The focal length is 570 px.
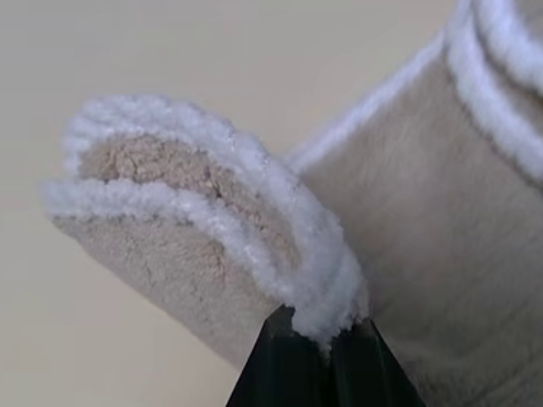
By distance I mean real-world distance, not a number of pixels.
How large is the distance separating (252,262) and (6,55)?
0.912 ft

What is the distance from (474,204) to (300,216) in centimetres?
7.9

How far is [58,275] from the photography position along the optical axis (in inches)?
9.37

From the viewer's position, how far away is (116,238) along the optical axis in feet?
0.46

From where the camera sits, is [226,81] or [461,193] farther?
[226,81]

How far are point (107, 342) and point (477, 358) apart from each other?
5.23 inches

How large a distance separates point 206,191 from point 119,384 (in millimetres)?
110

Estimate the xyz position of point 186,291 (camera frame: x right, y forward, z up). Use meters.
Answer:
(-0.022, 0.142, -0.022)

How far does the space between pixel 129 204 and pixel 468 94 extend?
0.352 ft

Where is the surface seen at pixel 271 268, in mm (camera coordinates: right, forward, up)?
(0, 114, -13)

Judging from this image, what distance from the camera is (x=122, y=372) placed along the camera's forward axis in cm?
20.3

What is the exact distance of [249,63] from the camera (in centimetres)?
24.7

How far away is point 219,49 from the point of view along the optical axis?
0.847 feet

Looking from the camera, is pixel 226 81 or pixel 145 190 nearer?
pixel 145 190

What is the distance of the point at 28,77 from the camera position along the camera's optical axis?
0.31 m

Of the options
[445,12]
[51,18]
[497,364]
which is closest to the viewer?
[497,364]

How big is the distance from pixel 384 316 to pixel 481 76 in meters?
0.08

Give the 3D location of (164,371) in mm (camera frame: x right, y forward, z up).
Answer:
(-38, 196, -60)

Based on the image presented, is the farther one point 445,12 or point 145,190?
point 445,12

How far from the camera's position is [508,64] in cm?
16.3

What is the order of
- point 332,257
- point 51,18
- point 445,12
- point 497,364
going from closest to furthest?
point 332,257
point 497,364
point 445,12
point 51,18

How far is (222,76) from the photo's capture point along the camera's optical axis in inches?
9.83

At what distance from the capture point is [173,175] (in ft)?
0.42
